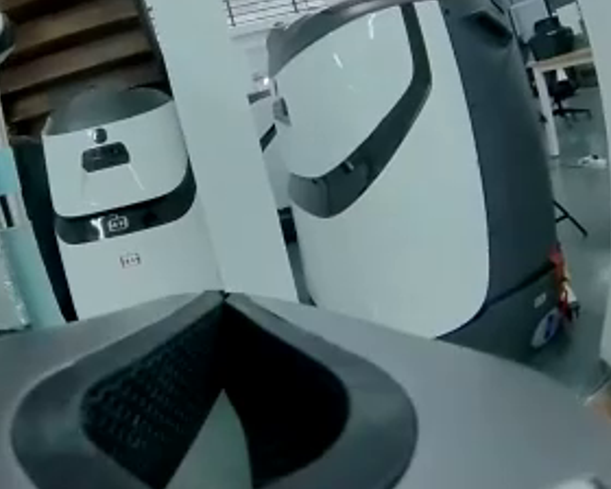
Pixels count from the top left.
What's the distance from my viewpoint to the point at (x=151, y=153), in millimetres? ~994 millimetres
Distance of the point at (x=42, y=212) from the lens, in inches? ~49.0 inches
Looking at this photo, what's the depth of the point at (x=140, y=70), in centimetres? ~171.2 centimetres
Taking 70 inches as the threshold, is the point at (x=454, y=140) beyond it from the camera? no
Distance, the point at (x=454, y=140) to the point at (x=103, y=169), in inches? ~40.6 inches
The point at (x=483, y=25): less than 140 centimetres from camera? yes
